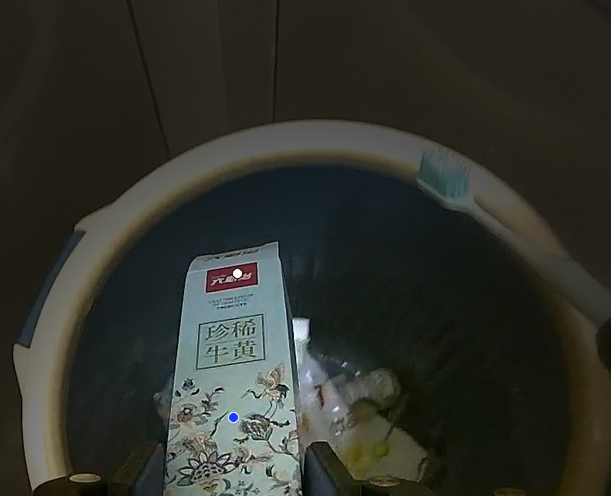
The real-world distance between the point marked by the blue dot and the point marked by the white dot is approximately 0.071 meters.
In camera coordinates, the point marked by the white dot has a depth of 0.219 meters.
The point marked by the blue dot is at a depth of 0.160 meters.
